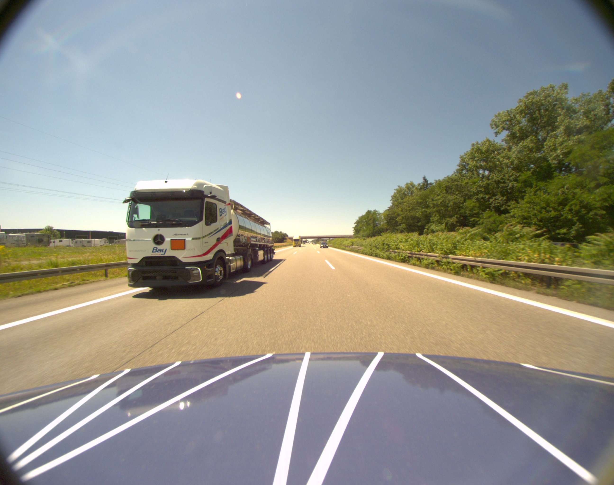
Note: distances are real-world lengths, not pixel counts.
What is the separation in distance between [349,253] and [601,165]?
32495 mm

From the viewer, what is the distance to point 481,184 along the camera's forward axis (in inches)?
1693

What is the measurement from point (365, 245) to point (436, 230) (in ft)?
133

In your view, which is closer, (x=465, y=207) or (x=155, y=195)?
(x=155, y=195)

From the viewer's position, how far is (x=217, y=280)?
7816mm

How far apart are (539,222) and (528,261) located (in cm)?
3187

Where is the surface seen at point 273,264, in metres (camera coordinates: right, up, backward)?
(-2.64, -1.48, -16.29)

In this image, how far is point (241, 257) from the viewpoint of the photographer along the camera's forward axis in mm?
11077

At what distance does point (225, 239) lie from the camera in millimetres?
8354

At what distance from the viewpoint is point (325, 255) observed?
25118 mm

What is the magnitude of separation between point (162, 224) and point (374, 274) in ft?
30.1

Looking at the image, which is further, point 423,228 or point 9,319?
point 423,228

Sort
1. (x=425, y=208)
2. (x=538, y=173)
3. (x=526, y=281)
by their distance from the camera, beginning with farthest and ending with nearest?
(x=425, y=208) > (x=538, y=173) > (x=526, y=281)

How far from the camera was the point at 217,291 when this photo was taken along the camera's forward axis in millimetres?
7542

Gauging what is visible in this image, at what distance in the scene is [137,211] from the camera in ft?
22.8

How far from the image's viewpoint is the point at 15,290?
918 cm

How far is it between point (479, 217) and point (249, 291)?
159 feet

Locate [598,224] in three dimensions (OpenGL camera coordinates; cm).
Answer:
(3759, 264, -2793)

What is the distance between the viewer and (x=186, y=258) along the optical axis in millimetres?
6521

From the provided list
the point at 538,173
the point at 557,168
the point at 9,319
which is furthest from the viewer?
the point at 538,173

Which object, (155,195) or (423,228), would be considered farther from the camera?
(423,228)

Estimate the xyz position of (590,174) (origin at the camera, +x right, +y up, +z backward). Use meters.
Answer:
(37.29, 9.21, -28.44)

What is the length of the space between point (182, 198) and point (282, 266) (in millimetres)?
8708
